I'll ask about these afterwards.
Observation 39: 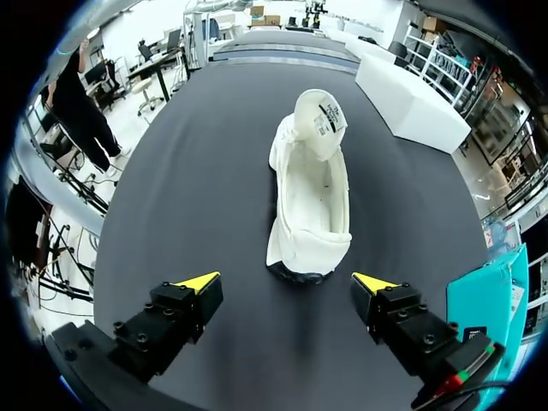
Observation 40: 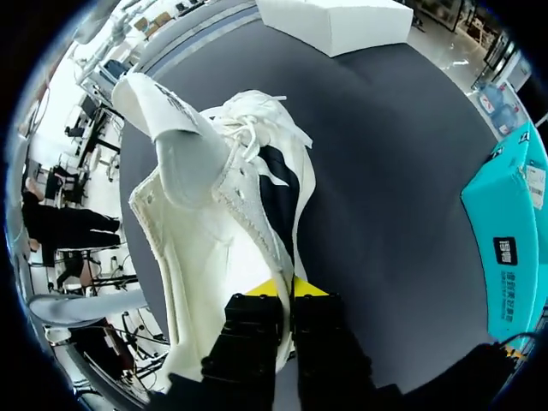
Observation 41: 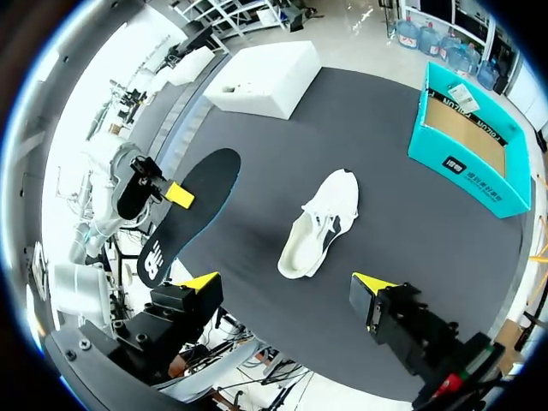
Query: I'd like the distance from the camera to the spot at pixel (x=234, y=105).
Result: 0.60 meters.
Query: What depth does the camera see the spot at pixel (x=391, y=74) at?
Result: 0.41 meters.
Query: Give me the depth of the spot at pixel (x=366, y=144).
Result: 0.44 meters.
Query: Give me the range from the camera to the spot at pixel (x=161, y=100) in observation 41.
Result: 1.19 meters.
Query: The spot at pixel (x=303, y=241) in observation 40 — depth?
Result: 0.25 meters.
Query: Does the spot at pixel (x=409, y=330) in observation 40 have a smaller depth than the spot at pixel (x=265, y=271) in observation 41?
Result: Yes.
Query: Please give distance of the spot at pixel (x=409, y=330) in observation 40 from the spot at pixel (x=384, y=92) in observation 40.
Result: 0.43 meters.
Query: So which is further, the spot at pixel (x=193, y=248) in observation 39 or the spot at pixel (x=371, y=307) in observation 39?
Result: The spot at pixel (x=193, y=248) in observation 39.
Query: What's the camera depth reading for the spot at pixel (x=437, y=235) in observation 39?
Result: 0.27 meters.
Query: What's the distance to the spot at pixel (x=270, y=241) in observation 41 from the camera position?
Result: 0.51 meters.
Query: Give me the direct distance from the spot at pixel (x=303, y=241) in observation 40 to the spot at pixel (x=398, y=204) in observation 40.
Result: 0.15 meters.
